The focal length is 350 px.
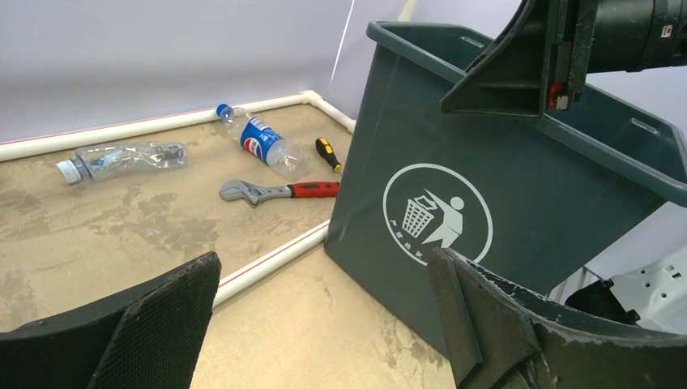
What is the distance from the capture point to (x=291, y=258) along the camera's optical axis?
1.704 feet

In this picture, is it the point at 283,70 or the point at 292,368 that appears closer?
the point at 292,368

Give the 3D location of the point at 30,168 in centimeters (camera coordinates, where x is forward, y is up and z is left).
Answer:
(50.9, 4.1, 46.8)

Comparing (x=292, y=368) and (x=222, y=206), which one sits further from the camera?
(x=222, y=206)

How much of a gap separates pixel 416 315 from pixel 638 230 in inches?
20.08

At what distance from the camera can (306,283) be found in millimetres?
508

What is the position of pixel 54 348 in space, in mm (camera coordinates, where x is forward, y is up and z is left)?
(60, -26, 51)

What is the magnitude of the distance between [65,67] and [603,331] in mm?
682

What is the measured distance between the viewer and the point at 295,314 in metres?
0.465

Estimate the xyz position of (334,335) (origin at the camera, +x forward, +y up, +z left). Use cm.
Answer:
(46.0, -18.4, 1.7)

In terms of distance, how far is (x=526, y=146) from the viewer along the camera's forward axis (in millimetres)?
292

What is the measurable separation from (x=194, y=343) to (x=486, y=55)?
0.877 ft

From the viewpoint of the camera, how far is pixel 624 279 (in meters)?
0.442

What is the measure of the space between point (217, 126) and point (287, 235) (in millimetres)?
325

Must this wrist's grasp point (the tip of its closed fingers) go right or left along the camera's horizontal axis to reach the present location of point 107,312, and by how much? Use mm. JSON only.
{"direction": "left", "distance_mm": 49}

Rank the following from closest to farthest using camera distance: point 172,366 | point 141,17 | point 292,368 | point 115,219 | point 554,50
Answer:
1. point 172,366
2. point 554,50
3. point 292,368
4. point 115,219
5. point 141,17

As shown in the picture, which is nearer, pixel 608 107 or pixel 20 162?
pixel 608 107

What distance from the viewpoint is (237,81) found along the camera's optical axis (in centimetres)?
76.5

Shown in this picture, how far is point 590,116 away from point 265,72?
2.125 ft

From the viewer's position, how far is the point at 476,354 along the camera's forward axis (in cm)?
10.0

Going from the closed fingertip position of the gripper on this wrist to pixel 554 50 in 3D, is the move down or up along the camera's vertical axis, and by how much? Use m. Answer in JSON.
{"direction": "up", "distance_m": 0.126}

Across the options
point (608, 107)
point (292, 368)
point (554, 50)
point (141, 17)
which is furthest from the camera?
point (141, 17)

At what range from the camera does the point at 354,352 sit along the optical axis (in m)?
0.451

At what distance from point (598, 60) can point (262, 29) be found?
25.86 inches

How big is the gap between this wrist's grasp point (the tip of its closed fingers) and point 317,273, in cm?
39.3

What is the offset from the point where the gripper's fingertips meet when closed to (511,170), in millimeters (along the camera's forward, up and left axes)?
(161, 47, -153)

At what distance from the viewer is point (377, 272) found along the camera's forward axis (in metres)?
0.487
